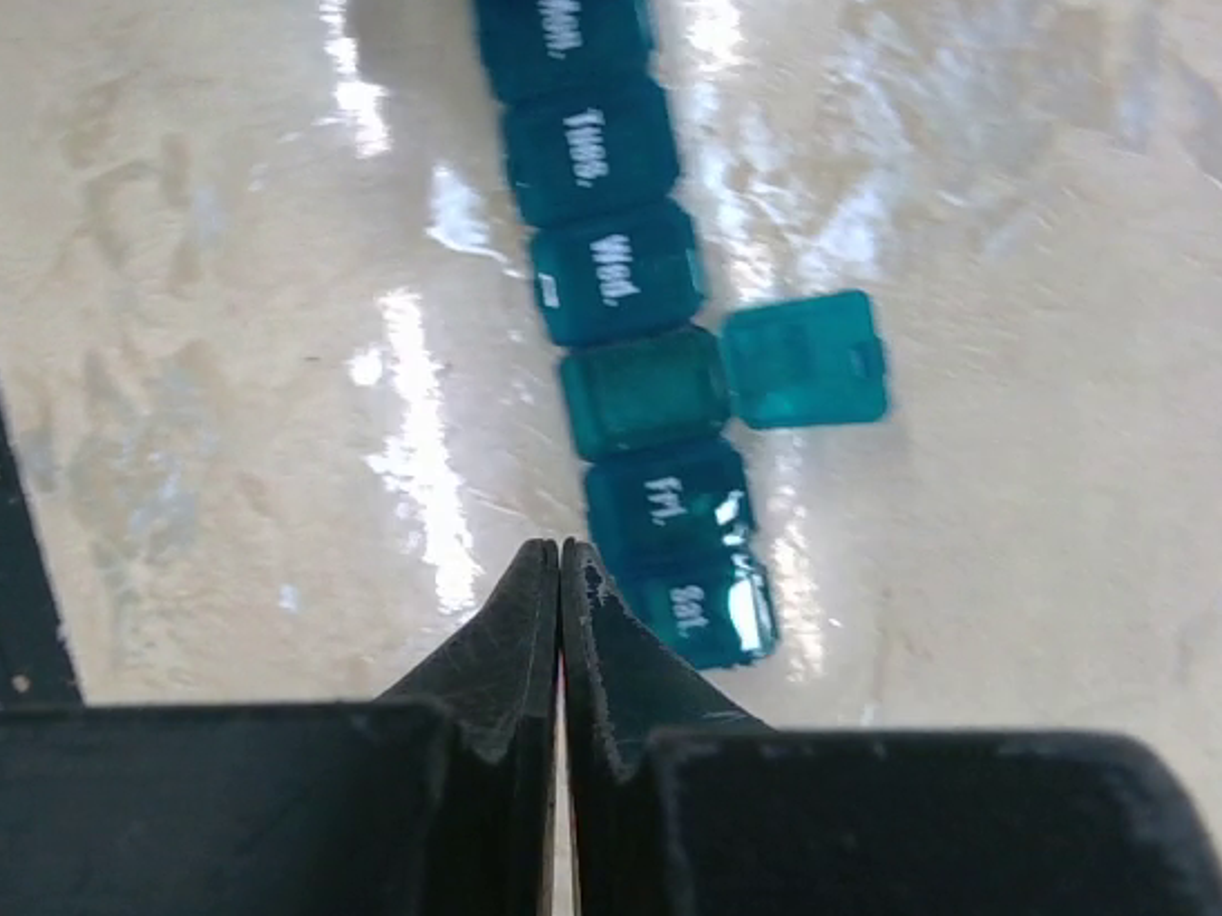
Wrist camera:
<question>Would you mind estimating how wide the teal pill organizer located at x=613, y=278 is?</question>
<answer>Approximately 28 mm.</answer>
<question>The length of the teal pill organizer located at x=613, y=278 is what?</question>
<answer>Approximately 39 mm.</answer>
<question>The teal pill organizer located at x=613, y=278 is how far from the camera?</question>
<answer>Approximately 206 mm.</answer>
